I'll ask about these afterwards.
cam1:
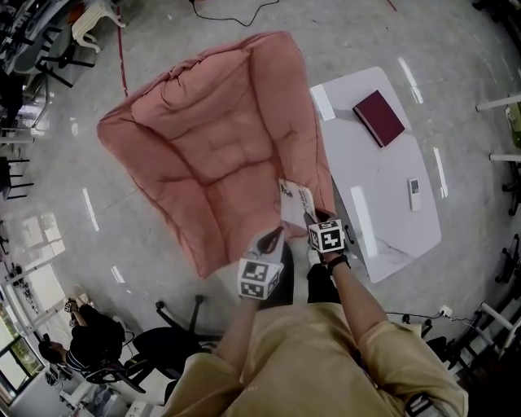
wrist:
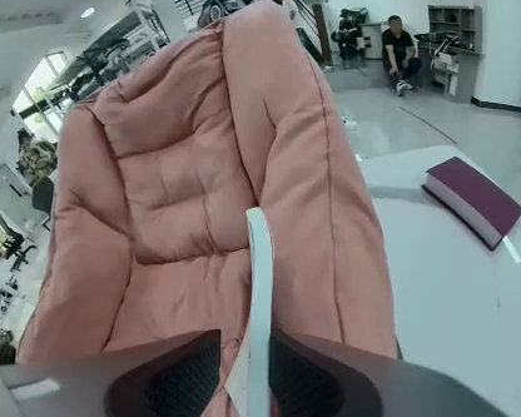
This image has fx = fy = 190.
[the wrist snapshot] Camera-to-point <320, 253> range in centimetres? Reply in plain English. 16.5 cm, roughly.
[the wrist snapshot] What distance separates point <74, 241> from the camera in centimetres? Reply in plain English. It's roughly 30.2 cm from the lens.
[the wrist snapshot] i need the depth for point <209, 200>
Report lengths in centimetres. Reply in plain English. 40.1 cm, roughly.
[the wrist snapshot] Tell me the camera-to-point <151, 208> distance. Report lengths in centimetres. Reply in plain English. Estimated at 42.5 cm.
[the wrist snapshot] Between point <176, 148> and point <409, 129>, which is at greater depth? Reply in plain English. Point <409, 129> lies farther out.
